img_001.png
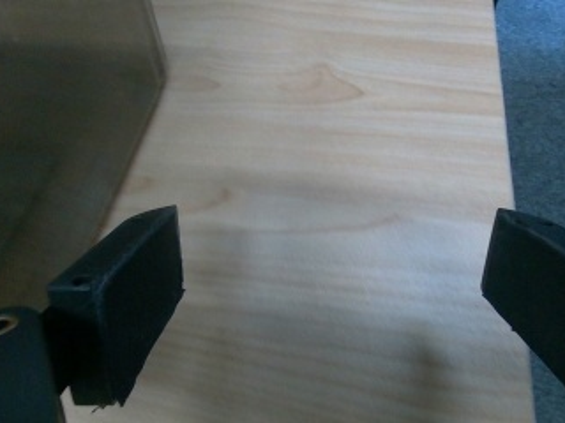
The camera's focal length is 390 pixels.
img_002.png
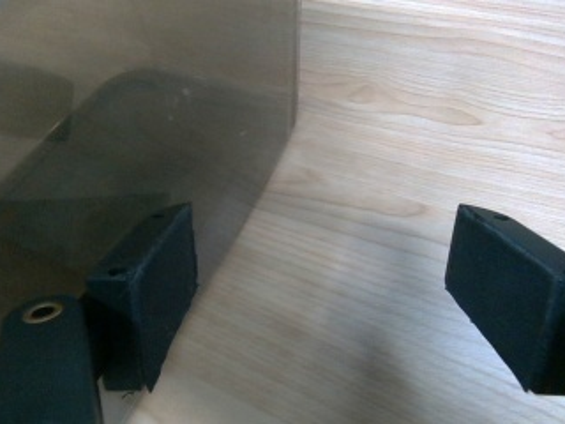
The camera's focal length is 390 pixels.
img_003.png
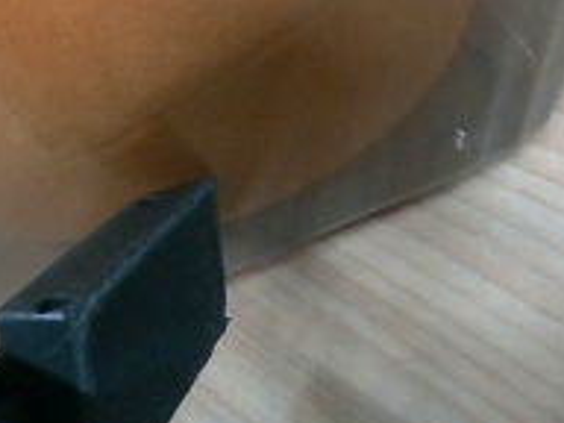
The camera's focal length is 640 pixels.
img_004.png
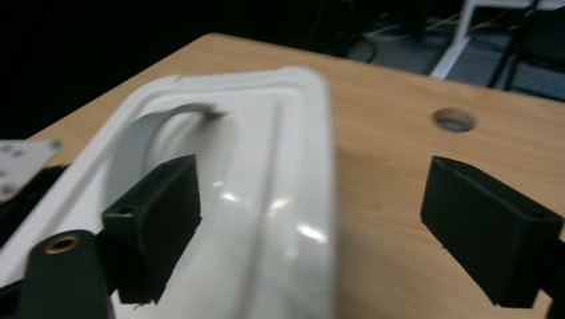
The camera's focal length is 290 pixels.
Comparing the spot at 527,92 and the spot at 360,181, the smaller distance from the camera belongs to the spot at 360,181.
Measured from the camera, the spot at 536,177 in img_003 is 136mm away.
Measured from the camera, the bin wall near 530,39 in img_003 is 156mm away.
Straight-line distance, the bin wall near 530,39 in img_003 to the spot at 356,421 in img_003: 104mm.
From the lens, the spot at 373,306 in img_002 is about 139mm away.
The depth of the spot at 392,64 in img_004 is 1669mm.
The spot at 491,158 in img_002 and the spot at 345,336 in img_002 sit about 104mm from each other.
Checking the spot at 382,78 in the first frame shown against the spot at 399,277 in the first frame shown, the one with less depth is the spot at 399,277 in the first frame shown.
